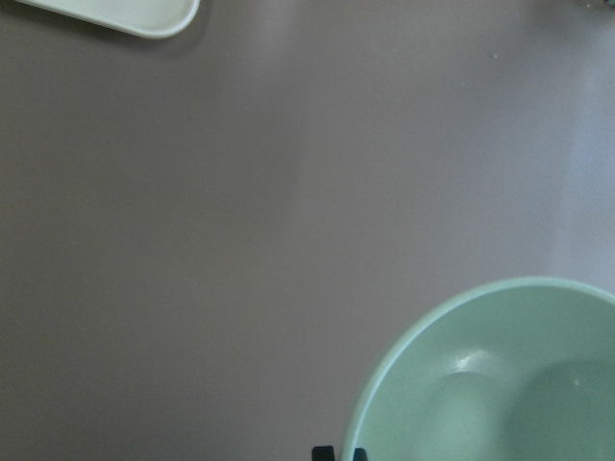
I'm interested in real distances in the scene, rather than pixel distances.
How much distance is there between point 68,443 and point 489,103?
1.428 ft

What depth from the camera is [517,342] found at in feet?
0.647

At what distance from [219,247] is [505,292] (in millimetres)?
212

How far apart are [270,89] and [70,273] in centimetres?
20.0

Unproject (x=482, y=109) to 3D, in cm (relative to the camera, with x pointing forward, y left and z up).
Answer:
(40.6, -15.9, 11.2)

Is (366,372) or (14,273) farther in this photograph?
(366,372)

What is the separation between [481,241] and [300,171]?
178 millimetres

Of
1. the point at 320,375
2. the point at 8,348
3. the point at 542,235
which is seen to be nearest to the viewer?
the point at 8,348

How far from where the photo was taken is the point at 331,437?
1.175 ft

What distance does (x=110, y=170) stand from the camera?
1.050 ft

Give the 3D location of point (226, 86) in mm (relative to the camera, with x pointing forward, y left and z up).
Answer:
(344, 63, 112)

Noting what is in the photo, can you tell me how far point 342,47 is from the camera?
1.215ft

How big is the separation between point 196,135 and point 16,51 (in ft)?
0.431

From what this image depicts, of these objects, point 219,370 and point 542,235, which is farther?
point 542,235

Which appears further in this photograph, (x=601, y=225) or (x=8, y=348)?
(x=601, y=225)

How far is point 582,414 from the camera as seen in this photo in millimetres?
194

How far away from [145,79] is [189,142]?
0.180 feet

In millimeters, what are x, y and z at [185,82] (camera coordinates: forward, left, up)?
(336, 92, 113)

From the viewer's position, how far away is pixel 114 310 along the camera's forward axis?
1.042 ft

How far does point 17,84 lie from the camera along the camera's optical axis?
30.5 centimetres

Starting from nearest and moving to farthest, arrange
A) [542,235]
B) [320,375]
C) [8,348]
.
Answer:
[8,348]
[320,375]
[542,235]

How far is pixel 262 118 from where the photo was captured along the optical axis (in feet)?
1.150

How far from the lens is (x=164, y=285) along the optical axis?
0.327 meters
